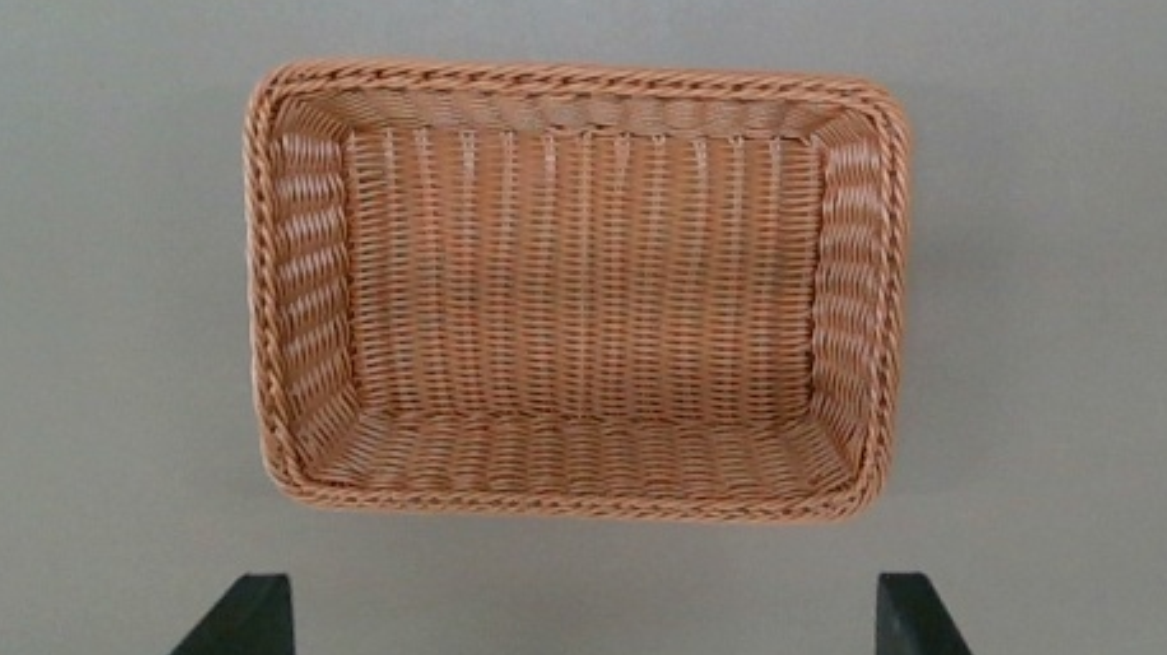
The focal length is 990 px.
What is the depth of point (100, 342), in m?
0.575
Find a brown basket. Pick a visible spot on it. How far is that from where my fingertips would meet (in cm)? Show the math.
Where the fingertips would meet: at (588, 596), depth ~ 16.4 cm
Brown basket: at (554, 289), depth ~ 57.6 cm
Forward = object depth - fingertip depth = 57.6 - 16.4 = 41.2 cm
Right of the fingertips ~ -4.5 cm
Down from the fingertips ~ -2.4 cm
Distance = sqrt(forward**2 + right**2 + down**2) = sqrt(41.2**2 + (-4.5)**2 + (-2.4)**2) = 41.5 cm
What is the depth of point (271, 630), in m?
0.143
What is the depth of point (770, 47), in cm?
55.3
